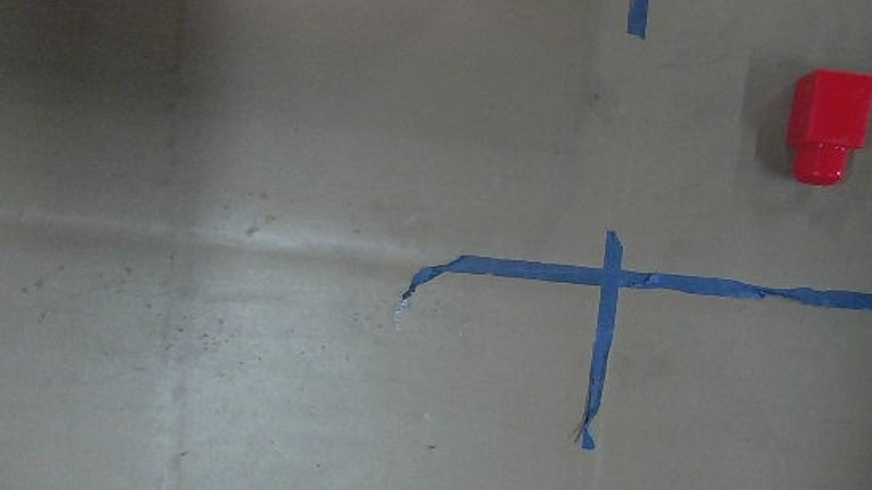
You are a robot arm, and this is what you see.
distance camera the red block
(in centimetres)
38.4 cm
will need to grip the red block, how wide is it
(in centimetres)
4.2 cm
